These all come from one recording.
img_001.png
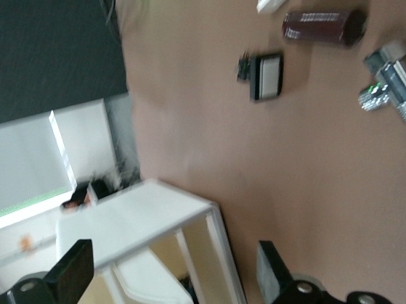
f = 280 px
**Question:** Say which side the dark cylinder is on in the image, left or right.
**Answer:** right

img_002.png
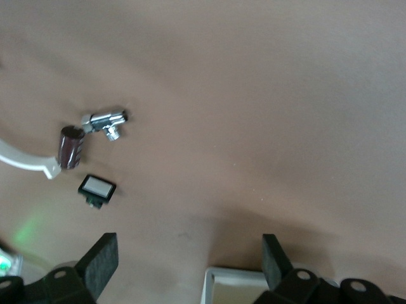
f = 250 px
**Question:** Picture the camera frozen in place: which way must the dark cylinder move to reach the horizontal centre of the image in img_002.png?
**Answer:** right

